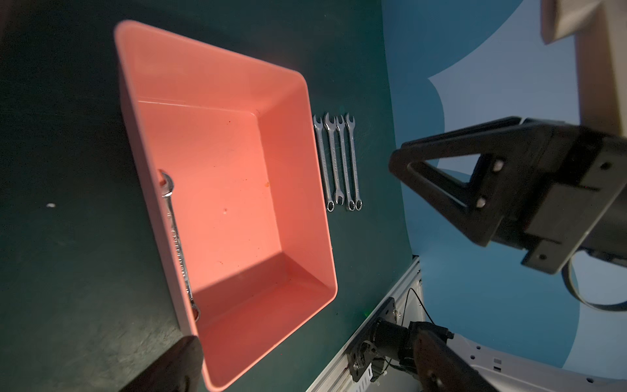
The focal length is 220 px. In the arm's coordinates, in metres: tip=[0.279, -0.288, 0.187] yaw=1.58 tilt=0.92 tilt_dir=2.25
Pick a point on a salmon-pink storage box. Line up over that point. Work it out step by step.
Salmon-pink storage box: pixel (216, 110)
Going straight down, the gripper lands at: (184, 265)
Error right in the picture: about 0.028 m
Error up in the picture: about 0.152 m
Picture right, in the arm's axes = (cos(yaw), sin(yaw)) = (cos(1.58), sin(1.58)) = (-0.009, 1.000)
Picture up, in the arm's axes = (-sin(yaw), cos(yaw)) = (-1.000, -0.009)
Move = error right * picture right + error up * picture up = 0.028 * (-0.009, 1.000) + 0.152 * (-1.000, -0.009) = (-0.152, 0.027) m
Target = tip + move = (0.279, -0.288) + (-0.152, 0.027) = (0.127, -0.261) m
Length of the move = sqrt((-0.152)^2 + 0.027^2) = 0.154 m
Lined up before moving (within 0.02 m)? 0.154 >= 0.02, so no
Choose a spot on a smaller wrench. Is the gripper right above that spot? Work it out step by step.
Smaller wrench: pixel (349, 123)
Going straight down, the gripper lands at: (184, 265)
Error right in the picture: about 0.275 m
Error up in the picture: about 0.205 m
Picture right, in the arm's axes = (cos(yaw), sin(yaw)) = (cos(1.58), sin(1.58)) = (-0.009, 1.000)
Picture up, in the arm's axes = (-sin(yaw), cos(yaw)) = (-1.000, -0.009)
Move = error right * picture right + error up * picture up = 0.275 * (-0.009, 1.000) + 0.205 * (-1.000, -0.009) = (-0.207, 0.273) m
Target = tip + move = (0.279, -0.288) + (-0.207, 0.273) = (0.072, -0.015) m
Length of the move = sqrt((-0.207)^2 + 0.273^2) = 0.343 m
Lined up (within 0.02 m)? 0.343 >= 0.02, so no
